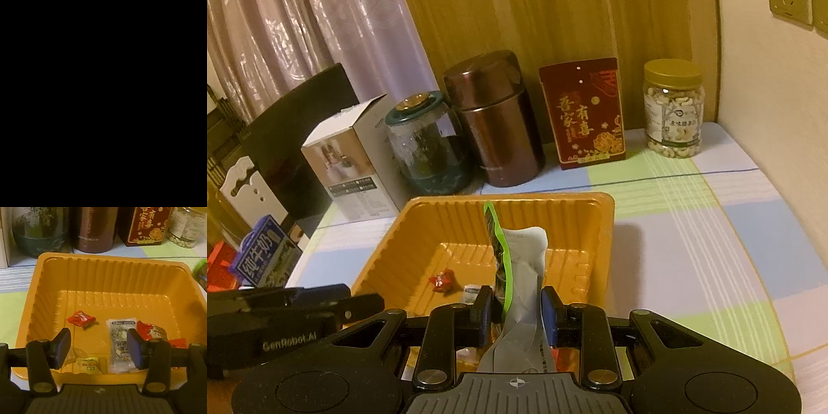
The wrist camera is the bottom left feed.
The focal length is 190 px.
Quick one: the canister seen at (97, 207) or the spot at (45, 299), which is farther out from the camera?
canister seen at (97, 207)
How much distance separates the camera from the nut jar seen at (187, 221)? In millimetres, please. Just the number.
447
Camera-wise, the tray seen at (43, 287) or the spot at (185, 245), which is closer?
tray seen at (43, 287)
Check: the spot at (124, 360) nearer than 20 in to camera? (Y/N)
Y
